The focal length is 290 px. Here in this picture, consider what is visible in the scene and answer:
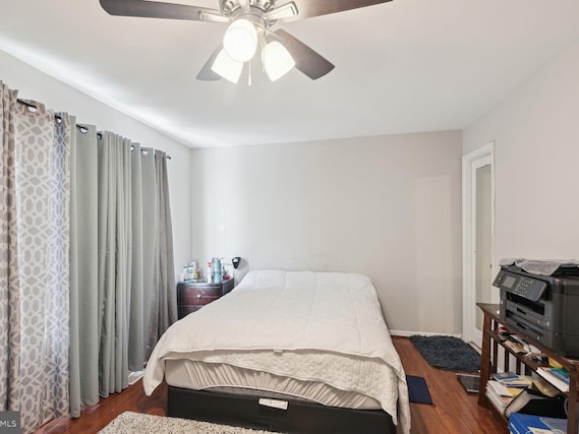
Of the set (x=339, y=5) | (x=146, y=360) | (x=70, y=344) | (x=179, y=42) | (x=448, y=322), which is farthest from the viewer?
(x=448, y=322)

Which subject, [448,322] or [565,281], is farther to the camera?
[448,322]

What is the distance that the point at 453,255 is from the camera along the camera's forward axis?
11.9 feet

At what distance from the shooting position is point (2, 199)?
165cm

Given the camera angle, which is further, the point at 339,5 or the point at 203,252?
the point at 203,252

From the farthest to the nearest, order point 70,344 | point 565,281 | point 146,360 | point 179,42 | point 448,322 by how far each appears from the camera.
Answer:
point 448,322, point 146,360, point 70,344, point 179,42, point 565,281

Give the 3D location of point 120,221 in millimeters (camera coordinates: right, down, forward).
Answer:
(-1495, 36, 2504)

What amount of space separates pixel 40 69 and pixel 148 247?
1753mm

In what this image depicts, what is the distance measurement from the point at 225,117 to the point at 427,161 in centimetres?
249

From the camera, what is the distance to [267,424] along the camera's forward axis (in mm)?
1914

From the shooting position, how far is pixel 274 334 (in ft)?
6.42

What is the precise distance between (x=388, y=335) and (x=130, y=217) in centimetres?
245

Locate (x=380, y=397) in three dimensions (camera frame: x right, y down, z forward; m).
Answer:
(0.53, 1.06, 1.73)

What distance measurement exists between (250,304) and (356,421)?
120 cm

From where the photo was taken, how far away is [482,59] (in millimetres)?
2035

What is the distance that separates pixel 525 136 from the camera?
2.36 m

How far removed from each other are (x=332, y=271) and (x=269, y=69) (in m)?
2.90

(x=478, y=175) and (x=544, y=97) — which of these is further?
(x=478, y=175)

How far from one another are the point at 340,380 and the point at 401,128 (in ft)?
9.41

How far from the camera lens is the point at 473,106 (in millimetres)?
2869

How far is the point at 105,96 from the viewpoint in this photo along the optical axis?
8.15 feet

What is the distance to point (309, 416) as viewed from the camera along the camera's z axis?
186 cm

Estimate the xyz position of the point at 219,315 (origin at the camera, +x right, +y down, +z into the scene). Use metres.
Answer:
(-0.55, 0.77, 2.26)
